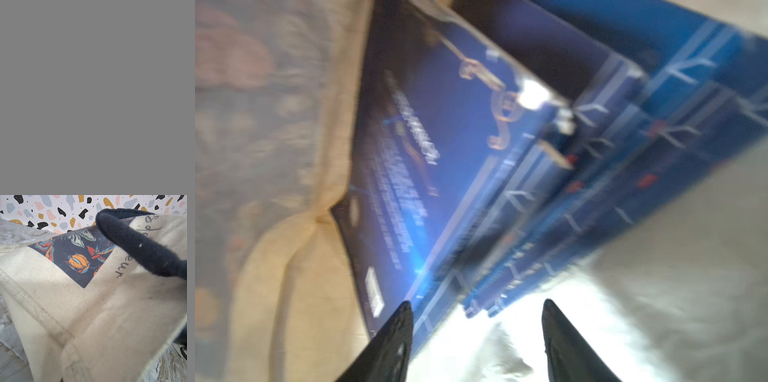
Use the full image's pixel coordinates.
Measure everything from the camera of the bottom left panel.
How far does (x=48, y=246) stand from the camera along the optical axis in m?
0.14

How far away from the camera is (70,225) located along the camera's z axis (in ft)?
1.69

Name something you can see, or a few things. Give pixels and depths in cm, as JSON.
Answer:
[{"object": "lifted canvas", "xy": [78, 308], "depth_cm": 11.7}]

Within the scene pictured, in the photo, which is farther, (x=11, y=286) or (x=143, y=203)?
(x=143, y=203)

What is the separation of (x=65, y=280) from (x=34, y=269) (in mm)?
39

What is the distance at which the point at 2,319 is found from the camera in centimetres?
18.5

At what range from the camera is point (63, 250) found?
5.51 inches

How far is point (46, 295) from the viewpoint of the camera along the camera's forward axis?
0.11 meters

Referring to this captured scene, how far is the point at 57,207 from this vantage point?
45.0 centimetres

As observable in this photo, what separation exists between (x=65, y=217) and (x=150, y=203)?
1.367 feet

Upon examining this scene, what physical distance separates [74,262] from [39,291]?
0.06 metres

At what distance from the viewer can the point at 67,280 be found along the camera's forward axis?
128 millimetres

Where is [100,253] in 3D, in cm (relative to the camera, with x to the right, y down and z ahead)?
(0.9, -4.5, 15.1)

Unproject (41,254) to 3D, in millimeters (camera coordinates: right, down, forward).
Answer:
(-67, -40, 128)

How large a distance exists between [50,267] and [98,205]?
501 mm

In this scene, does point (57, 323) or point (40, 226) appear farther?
point (40, 226)

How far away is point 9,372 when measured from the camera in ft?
0.49

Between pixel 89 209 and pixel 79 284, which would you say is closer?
pixel 79 284
